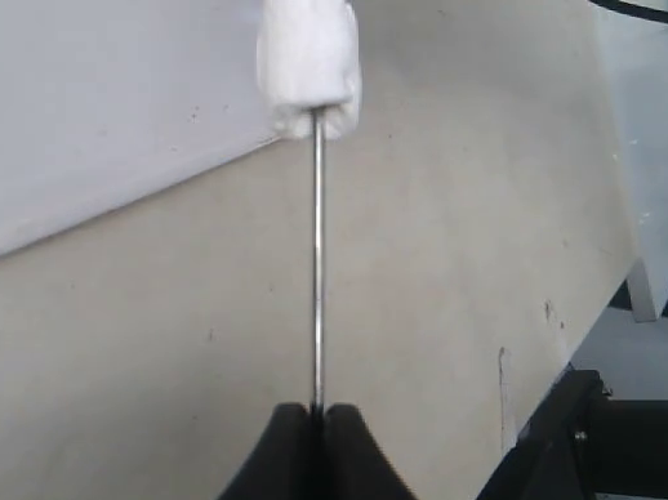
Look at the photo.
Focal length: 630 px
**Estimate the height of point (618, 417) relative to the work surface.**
5.0 centimetres

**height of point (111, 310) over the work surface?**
0.0 centimetres

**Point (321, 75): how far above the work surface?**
12.3 centimetres

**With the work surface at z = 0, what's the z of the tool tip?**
10.2 centimetres

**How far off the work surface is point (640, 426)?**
6.4 centimetres

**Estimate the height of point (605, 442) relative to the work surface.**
4.3 centimetres

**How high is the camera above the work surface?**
18.1 centimetres

